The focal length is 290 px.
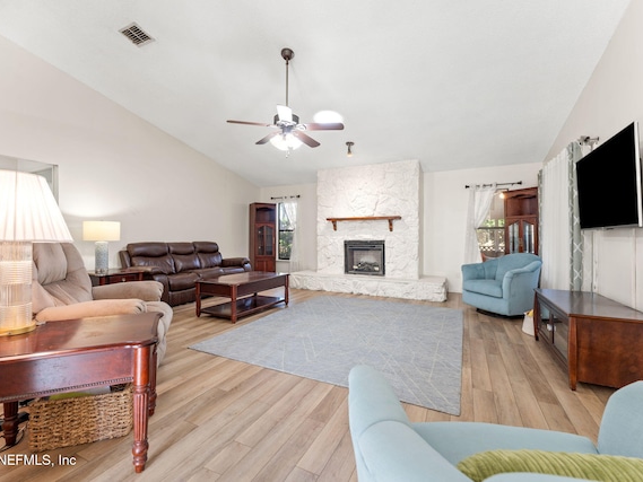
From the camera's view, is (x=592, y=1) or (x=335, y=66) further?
(x=335, y=66)

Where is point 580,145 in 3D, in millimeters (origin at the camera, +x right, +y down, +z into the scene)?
(2756, -1025, 3230)

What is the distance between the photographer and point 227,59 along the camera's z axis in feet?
11.1

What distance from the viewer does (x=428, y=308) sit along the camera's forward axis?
14.3ft

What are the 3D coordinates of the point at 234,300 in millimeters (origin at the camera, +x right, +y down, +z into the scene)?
(-1047, 717, 3495)

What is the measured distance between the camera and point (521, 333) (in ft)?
10.8

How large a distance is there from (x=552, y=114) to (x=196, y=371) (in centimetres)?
498

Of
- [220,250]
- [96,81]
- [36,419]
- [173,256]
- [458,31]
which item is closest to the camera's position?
[36,419]

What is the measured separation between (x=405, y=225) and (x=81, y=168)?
208 inches

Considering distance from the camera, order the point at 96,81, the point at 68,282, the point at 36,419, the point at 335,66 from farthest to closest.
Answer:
the point at 96,81 → the point at 335,66 → the point at 68,282 → the point at 36,419

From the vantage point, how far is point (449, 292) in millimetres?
5674

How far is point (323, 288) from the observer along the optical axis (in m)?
5.95

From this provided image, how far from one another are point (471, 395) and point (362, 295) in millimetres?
3531

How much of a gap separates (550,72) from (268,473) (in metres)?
4.31

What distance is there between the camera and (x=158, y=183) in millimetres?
5183

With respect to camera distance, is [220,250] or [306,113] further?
[220,250]

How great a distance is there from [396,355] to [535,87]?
11.0ft

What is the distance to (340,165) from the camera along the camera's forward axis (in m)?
6.01

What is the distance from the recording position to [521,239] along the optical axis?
16.2 feet

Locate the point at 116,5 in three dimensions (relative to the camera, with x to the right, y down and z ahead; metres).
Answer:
(-2.03, -2.34, 2.86)

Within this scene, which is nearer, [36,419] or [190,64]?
[36,419]

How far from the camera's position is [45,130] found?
3.81 meters

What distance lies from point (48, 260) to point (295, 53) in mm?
2954
